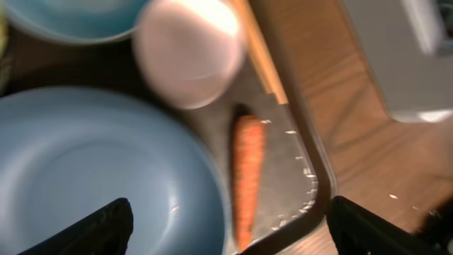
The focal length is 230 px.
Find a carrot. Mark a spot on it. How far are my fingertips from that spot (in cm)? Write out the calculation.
Where the fingertips would meet: pixel (225, 209), depth ~ 9.5 cm
Carrot: pixel (249, 131), depth ~ 19.2 cm
Forward = object depth - fingertip depth = 19.2 - 9.5 = 9.7 cm
Right of the fingertips ~ 1.9 cm
Down from the fingertips ~ -3.1 cm
Straight-line distance = sqrt(forward**2 + right**2 + down**2) = sqrt(9.7**2 + 1.9**2 + (-3.1)**2) = 10.4 cm
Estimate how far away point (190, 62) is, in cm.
12.5
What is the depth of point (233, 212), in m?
0.215
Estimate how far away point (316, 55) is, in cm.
22.8
